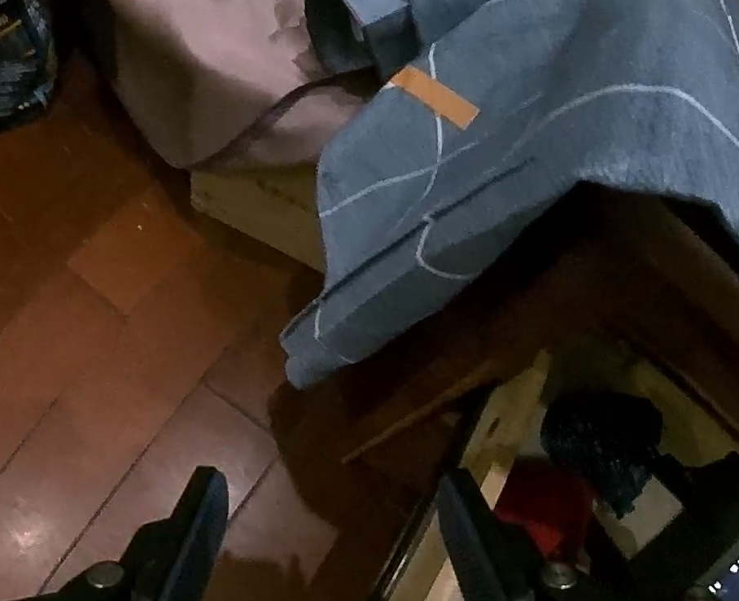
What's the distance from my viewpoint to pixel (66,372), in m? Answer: Around 0.480 m
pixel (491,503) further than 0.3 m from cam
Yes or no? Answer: No
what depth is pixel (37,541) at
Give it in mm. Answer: Around 394 mm
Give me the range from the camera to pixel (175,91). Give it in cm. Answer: Around 47.1 cm
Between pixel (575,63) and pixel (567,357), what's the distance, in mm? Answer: Around 234 mm
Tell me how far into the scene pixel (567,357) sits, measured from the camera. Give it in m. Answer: Around 0.334 m
